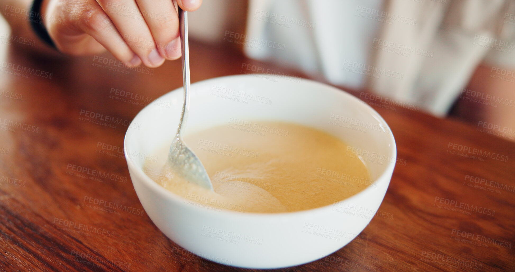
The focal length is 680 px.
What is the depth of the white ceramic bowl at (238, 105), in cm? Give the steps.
Endpoints: (125, 160), (396, 160)
True size ≈ 14.7 cm
Size in pixels = 396 - 125 = 271 px
Depth = focal length * true size / size in pixels = 680 * 14.7 / 271 = 36.9 cm
